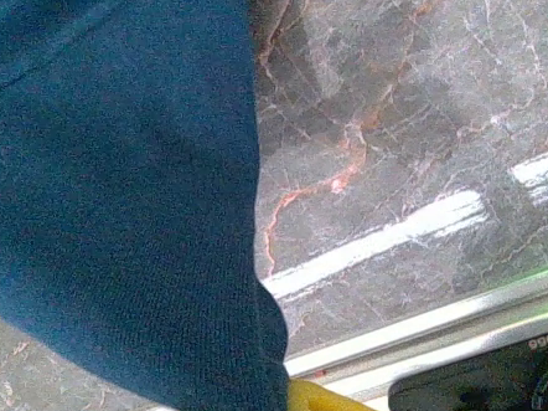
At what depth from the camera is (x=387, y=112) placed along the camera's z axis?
0.209m

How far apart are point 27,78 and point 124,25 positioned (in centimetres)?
4.4

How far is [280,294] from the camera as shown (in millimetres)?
252

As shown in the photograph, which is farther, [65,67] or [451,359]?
[451,359]

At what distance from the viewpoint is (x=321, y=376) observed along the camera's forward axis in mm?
258

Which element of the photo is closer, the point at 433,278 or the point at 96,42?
the point at 96,42

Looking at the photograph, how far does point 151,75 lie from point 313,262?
0.378ft

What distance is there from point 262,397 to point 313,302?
0.565ft

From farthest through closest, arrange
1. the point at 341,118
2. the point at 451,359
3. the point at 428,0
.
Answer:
the point at 451,359
the point at 341,118
the point at 428,0

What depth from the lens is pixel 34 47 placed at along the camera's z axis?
19.7 centimetres

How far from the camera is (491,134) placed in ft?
0.664

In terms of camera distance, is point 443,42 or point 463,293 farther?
point 463,293

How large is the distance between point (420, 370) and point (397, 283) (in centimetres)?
5.3

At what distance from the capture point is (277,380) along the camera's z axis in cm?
8.5

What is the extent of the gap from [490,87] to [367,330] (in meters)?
0.130

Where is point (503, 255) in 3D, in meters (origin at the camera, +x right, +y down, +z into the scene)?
(0.105, 0.023, 0.218)

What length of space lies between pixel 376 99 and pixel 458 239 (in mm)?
74

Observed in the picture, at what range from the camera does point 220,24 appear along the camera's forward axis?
0.650ft

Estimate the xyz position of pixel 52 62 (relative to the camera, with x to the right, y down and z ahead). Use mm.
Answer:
(-88, -57, 196)

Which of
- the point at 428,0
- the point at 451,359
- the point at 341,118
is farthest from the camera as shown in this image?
the point at 451,359

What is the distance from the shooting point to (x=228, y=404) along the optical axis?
0.077 m

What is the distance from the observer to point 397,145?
213 millimetres

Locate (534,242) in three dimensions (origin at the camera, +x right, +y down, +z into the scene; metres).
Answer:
(0.117, 0.017, 0.214)
